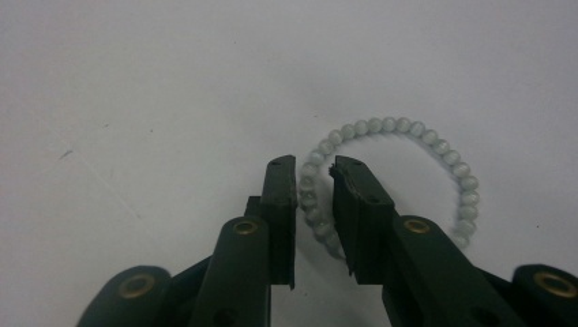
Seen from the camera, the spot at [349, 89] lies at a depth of 12.7 cm.
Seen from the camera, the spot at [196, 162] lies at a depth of 11.8 cm.
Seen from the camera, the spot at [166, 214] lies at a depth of 11.1 cm.
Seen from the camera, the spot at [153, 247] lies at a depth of 10.8 cm.
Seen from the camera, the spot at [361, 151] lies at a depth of 11.8 cm.
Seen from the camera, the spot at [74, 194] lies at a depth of 11.4 cm.
